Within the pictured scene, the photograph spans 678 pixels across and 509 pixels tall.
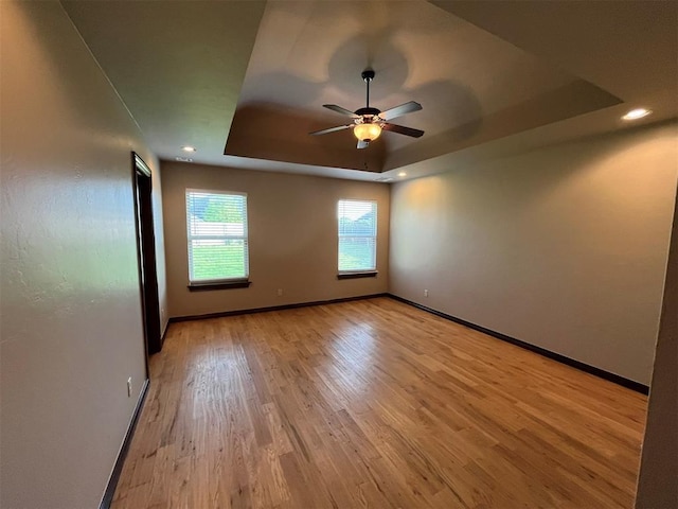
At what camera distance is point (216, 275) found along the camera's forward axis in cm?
444

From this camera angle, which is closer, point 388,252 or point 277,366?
point 277,366

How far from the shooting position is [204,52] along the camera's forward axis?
59.1 inches

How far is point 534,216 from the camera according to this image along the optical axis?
132 inches

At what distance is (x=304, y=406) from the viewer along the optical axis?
7.52 ft

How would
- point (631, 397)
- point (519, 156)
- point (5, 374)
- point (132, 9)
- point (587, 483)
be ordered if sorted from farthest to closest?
1. point (519, 156)
2. point (631, 397)
3. point (587, 483)
4. point (132, 9)
5. point (5, 374)

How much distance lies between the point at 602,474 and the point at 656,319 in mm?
1733

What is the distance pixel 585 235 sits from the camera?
2920 mm

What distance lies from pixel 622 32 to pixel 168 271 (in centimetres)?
493

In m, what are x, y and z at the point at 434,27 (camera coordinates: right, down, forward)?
(0.70, -1.65, 2.04)

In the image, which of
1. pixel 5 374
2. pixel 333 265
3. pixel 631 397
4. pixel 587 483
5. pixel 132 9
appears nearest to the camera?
pixel 5 374

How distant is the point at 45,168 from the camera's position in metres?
1.05

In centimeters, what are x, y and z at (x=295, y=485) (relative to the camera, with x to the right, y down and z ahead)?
(-25, 131, 160)

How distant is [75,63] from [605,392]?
443 cm

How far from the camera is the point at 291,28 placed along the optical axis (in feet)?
6.77

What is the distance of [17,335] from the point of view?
885mm

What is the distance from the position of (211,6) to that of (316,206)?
384cm

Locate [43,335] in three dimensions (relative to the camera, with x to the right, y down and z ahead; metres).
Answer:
(-1.07, 0.30, 1.02)

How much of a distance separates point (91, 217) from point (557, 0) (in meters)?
2.41

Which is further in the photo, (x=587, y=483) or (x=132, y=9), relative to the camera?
(x=587, y=483)

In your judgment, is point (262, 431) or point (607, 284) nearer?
point (262, 431)

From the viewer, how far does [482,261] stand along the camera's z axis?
396cm

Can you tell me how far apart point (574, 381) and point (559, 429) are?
971 millimetres
